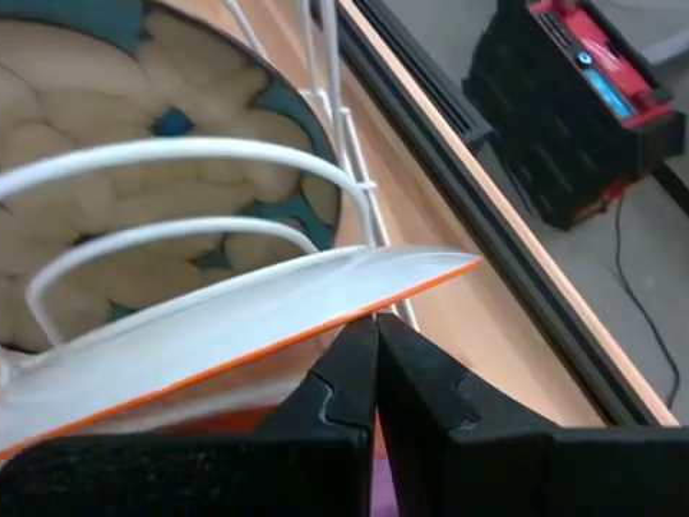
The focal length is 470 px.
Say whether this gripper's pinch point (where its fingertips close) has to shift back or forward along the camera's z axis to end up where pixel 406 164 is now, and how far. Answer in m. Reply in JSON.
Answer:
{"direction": "forward", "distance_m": 0.241}

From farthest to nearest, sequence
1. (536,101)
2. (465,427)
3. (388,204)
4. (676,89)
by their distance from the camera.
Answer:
(676,89), (536,101), (388,204), (465,427)

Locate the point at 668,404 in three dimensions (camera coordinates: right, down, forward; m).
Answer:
(0.802, 0.361, 1.150)

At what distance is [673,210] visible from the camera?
1.364 m

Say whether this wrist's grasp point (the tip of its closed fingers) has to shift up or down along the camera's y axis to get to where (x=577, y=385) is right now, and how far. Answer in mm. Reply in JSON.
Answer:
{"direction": "down", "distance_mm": 64}

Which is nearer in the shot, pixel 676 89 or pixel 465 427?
pixel 465 427

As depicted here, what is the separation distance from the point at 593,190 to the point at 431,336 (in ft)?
3.180

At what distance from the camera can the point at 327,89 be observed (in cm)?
37.1

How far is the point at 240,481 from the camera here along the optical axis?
0.113 ft

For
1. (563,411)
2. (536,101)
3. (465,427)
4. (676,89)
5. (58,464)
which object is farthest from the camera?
(676,89)

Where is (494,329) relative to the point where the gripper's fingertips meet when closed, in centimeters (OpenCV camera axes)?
(8.9, 2.9, 20.1)

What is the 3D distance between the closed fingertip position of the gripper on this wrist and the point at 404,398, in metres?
0.032

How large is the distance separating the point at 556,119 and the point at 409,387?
3.930 ft

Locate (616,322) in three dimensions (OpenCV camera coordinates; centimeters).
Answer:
(71.6, 16.8, 122.3)

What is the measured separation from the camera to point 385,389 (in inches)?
3.50

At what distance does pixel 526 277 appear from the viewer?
309 mm

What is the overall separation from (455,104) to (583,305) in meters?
0.523

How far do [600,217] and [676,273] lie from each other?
25.1 cm

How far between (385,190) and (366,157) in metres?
0.031

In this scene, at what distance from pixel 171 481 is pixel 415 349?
57 millimetres

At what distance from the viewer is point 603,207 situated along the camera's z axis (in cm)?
122.2

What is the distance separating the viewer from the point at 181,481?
0.113 feet

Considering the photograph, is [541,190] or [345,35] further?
[541,190]

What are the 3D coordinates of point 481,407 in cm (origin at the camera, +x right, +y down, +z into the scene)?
(1.9, 2.0, 6.4)

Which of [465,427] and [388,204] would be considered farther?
[388,204]

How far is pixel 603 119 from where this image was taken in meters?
0.992

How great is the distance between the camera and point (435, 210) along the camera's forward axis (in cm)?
33.8
